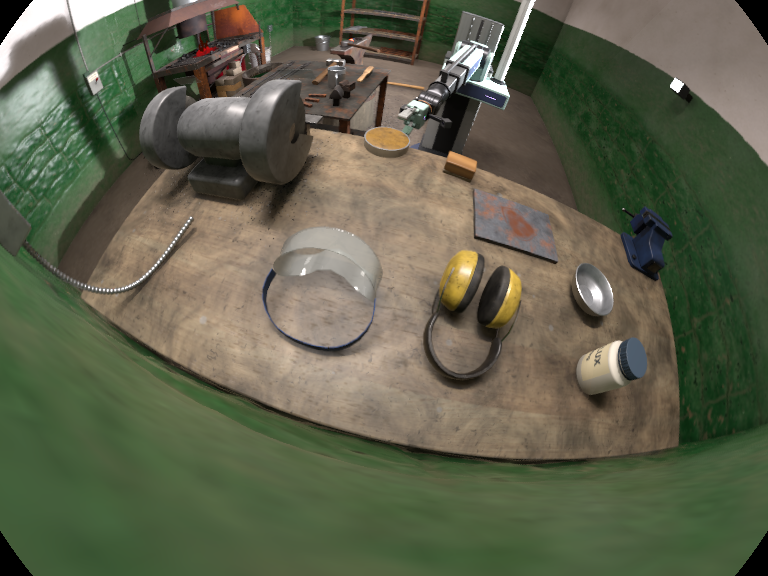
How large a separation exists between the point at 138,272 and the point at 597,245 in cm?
105.5

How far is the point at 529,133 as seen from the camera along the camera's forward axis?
259.0 cm

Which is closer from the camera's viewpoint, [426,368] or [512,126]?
[426,368]

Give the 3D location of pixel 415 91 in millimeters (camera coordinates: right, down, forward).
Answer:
(372, -2321, 2643)

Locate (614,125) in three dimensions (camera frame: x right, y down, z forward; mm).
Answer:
(1985, -1400, 1459)

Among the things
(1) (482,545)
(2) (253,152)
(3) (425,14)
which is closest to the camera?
(1) (482,545)

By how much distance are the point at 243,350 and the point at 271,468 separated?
316 mm

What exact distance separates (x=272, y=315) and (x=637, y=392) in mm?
752

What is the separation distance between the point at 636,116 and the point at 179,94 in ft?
8.81

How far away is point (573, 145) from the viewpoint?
84.64 inches

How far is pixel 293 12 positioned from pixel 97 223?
4.51 m

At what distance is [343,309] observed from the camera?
404mm

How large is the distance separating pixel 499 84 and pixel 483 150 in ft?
3.90

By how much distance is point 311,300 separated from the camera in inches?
15.91

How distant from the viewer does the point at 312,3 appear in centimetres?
265.1

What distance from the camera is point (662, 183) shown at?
100.4 cm

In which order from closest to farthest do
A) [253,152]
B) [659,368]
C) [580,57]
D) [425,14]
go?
1. [253,152]
2. [659,368]
3. [580,57]
4. [425,14]

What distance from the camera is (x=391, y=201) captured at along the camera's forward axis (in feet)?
1.69

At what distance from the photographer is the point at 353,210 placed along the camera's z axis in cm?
49.4

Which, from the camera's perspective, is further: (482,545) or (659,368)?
(659,368)

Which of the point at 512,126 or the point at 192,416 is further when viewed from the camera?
the point at 512,126

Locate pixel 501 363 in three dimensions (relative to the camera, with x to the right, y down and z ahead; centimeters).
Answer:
(18.5, 11.9, 39.4)

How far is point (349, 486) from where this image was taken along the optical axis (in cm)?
9.6
